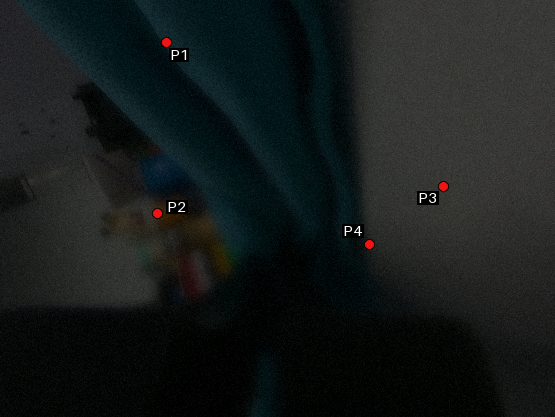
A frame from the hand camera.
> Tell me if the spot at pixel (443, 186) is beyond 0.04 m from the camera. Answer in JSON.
{"value": true}
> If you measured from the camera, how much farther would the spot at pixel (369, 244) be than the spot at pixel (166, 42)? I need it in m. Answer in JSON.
{"value_m": 0.037}
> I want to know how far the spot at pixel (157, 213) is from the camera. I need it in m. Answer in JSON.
{"value_m": 2.859}
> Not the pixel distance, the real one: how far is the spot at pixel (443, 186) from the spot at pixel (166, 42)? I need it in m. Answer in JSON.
{"value_m": 0.062}
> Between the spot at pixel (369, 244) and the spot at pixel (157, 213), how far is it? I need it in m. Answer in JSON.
{"value_m": 2.962}
